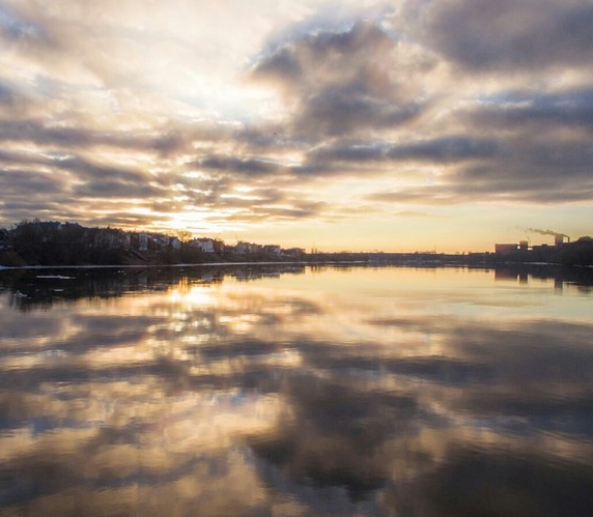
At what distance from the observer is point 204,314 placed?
1329 inches

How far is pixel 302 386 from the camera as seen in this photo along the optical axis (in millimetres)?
16034

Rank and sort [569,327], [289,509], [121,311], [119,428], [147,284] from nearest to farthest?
1. [289,509]
2. [119,428]
3. [569,327]
4. [121,311]
5. [147,284]

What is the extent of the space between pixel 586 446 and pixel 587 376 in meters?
7.42

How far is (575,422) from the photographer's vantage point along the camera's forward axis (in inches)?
510

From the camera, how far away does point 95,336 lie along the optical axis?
2492 centimetres

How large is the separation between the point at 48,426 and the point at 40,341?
12.8 m

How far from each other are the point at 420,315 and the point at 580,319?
11147mm

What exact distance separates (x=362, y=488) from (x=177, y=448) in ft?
15.4

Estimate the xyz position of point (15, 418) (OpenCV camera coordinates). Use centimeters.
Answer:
(-816, 464, 1306)

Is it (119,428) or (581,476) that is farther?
(119,428)

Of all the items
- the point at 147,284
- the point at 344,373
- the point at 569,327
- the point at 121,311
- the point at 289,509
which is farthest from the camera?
the point at 147,284

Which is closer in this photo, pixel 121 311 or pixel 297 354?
pixel 297 354

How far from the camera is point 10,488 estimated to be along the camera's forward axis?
30.7 feet

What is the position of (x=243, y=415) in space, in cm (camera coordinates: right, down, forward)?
(-157, 466, 1328)

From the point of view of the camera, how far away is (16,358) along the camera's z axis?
1988 centimetres

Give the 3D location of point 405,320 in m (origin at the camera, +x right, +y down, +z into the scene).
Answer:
(7.56, 4.32, 31.03)

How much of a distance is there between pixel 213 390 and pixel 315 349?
739 centimetres

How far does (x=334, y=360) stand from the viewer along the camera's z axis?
65.1 ft

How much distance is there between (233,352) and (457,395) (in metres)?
10.3

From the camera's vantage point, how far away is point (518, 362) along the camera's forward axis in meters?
19.7

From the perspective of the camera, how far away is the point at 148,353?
68.9 ft

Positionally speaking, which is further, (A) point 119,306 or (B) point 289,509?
(A) point 119,306
